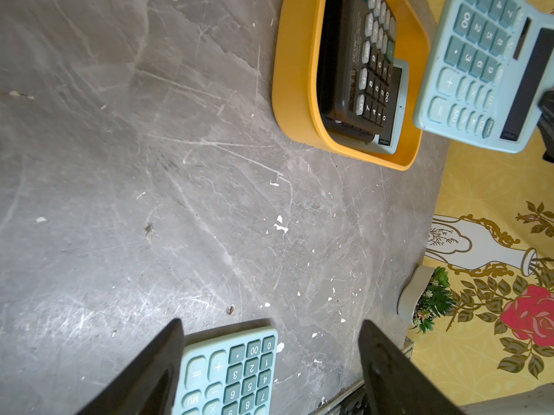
### How much left-right adjustment before the fingers are lined up with the black calculator in inches?
3.1 inches right

### Tell me how much farther the gripper must advance to line up with the black calculator. Use inches.
approximately 6.9 inches

